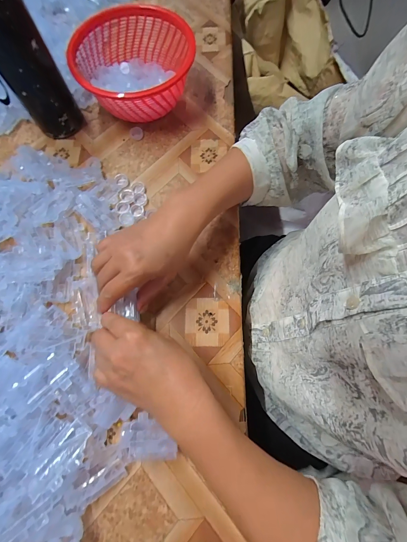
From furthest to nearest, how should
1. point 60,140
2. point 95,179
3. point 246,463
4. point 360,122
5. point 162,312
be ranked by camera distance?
point 60,140 → point 95,179 → point 162,312 → point 360,122 → point 246,463

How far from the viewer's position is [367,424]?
193mm

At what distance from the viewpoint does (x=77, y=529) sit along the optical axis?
256 millimetres

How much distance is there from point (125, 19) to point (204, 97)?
0.533ft

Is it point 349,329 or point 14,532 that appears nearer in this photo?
point 349,329

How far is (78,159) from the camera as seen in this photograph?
40.6cm

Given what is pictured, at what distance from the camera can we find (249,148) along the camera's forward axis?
31.3 cm

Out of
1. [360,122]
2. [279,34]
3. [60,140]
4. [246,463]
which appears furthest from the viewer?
[279,34]

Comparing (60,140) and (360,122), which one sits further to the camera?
(60,140)

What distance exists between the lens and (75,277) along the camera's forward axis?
0.348 metres

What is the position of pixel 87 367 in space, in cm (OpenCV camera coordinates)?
(-14.4, 12.0, 31.9)

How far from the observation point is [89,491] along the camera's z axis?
269 millimetres

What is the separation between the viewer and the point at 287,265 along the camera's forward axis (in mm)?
348

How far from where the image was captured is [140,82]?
410 mm

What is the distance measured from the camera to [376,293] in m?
0.205

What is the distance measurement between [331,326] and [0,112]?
56.5 centimetres

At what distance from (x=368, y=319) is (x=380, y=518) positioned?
0.513 ft

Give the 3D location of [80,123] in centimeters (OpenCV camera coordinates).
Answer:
(-20.3, -24.2, 42.3)

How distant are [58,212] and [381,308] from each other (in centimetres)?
39.3

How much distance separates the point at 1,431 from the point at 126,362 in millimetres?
165

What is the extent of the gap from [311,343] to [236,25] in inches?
33.56

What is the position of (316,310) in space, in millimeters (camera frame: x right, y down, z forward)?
(108, 37, 249)

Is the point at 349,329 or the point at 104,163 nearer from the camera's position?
the point at 349,329
